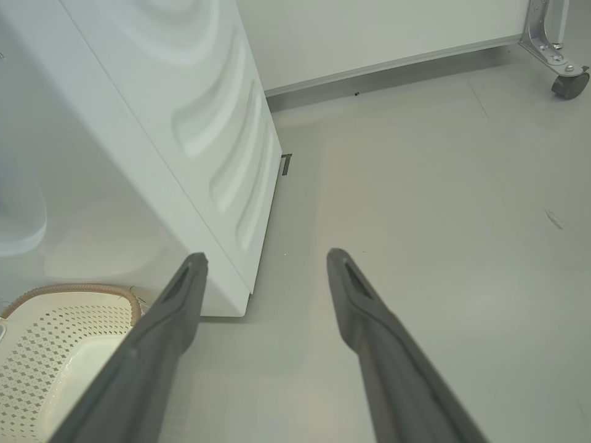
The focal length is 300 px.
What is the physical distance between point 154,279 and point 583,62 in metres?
1.070

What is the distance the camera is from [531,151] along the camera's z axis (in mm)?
610

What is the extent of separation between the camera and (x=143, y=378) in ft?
0.200

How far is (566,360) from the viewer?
374 mm

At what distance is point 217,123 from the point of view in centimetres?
41.5

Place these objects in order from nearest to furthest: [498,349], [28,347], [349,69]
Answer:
[498,349]
[28,347]
[349,69]

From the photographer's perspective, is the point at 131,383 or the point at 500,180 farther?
the point at 500,180

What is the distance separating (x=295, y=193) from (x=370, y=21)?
1.585ft

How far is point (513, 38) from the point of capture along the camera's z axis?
0.782 m

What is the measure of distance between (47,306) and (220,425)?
34.7 cm

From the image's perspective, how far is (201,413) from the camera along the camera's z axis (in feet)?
1.349

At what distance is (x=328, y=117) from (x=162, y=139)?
614 mm

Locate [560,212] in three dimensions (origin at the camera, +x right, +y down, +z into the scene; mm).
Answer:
(424, -14, 509)

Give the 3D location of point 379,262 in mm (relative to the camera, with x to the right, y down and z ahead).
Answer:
(138, 67, 512)

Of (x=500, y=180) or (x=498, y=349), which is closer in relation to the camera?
(x=498, y=349)

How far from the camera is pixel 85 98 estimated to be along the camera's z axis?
21.6 centimetres

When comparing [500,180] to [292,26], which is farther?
[292,26]

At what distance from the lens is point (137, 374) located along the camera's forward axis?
60 mm

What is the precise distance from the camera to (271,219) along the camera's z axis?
24.54 inches

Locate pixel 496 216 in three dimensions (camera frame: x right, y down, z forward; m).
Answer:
(0.335, -0.009, 0.530)

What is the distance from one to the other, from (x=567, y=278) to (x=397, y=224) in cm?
23.9

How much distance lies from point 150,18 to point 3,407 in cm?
58.6

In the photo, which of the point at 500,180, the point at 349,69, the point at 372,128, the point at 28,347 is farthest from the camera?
the point at 349,69
